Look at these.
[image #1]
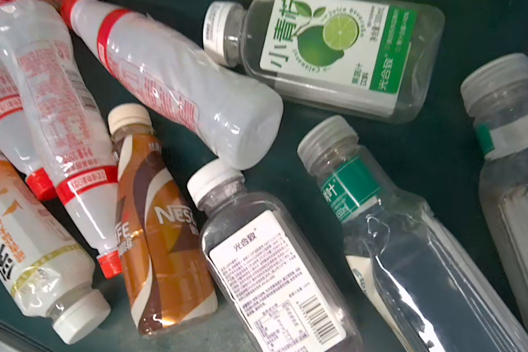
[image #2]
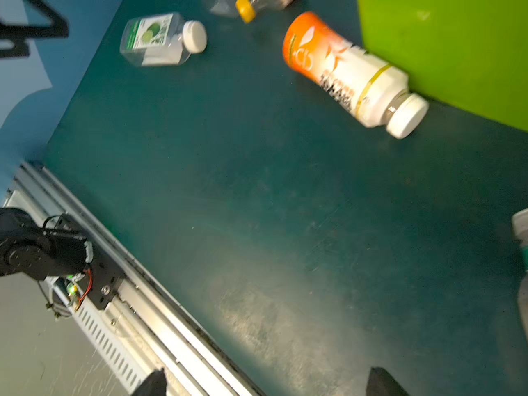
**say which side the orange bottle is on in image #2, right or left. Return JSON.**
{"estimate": "right"}

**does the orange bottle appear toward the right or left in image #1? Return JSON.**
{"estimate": "left"}

